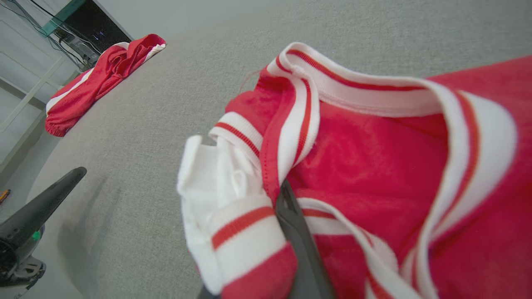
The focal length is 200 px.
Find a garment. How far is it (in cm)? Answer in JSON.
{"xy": [126, 55], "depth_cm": 43.4}
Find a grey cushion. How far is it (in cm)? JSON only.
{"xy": [111, 249], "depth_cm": 18.3}
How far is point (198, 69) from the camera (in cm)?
28.0
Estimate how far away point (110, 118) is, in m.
0.316
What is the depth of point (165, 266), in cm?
15.1
